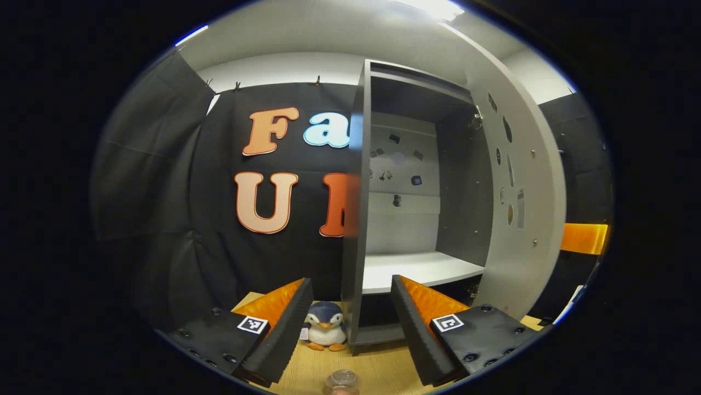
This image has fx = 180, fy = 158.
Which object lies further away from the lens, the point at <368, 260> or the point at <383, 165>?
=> The point at <383, 165>
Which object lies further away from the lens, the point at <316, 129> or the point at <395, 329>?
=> The point at <316, 129>
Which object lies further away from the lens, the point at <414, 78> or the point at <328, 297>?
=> The point at <328, 297>
